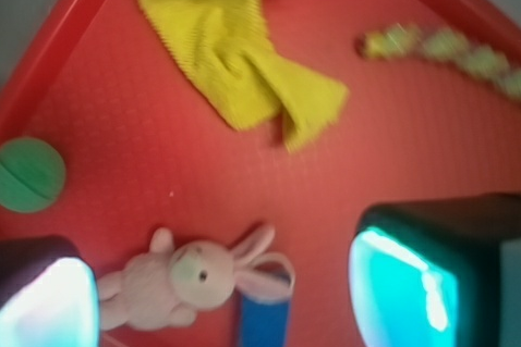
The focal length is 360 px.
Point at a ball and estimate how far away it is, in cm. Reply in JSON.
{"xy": [26, 171], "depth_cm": 17.3}
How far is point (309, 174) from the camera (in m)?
0.212
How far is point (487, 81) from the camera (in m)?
0.213
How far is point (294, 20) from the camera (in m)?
0.210
